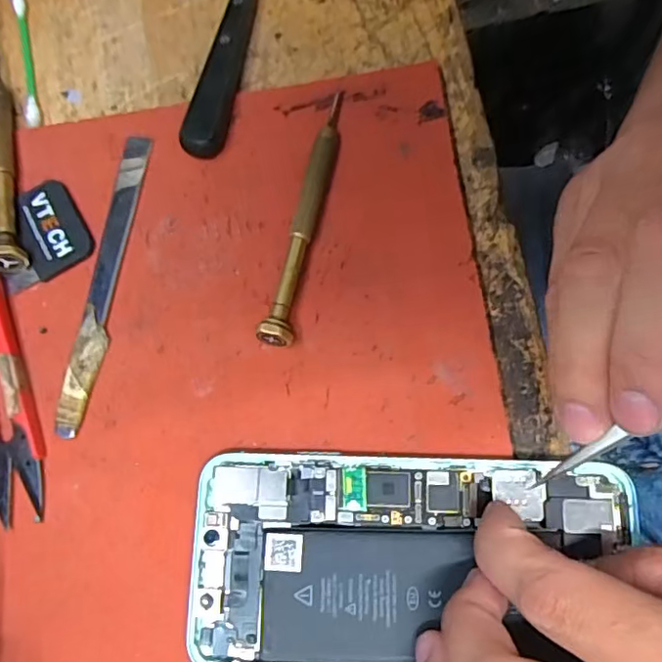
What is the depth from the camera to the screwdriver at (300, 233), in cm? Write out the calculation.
Edge pixels: (344, 94), (270, 344)
Physical size across the view ≈ 10.2 cm
Size in pixels = sqrt((344 - 270)^2 + (344 - 94)^2) = 261 px
Focal length ≈ 570 px
Distance = focal length * physical size / size in pixels = 570 * 10.2 / 261 = 22.3 cm
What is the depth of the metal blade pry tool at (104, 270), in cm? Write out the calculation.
Edge pixels: (144, 137), (65, 439)
Physical size across the view ≈ 12.4 cm
Size in pixels = sqrt((144 - 65)^2 + (439 - 137)^2) = 312 px
Distance = focal length * physical size / size in pixels = 570 * 12.4 / 312 = 22.7 cm
